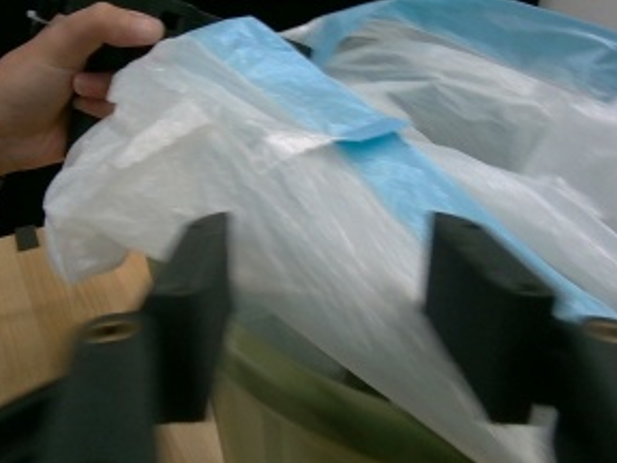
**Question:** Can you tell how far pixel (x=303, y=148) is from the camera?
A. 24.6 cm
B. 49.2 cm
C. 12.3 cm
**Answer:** C.

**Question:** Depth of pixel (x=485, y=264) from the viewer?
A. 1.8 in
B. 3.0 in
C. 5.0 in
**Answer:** B.

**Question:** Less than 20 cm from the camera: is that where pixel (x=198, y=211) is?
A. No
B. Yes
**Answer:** B.

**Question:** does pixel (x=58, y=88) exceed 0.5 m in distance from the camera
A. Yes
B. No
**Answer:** B.

